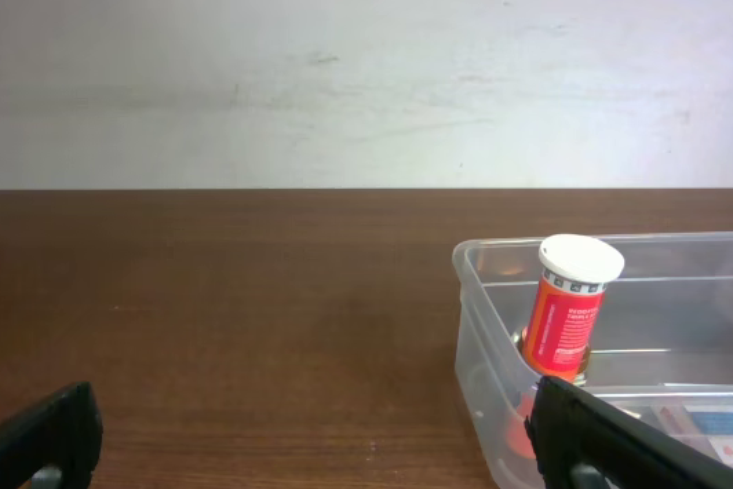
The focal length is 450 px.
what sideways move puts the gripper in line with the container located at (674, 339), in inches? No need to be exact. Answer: right 10 inches
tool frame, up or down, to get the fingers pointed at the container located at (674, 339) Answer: down
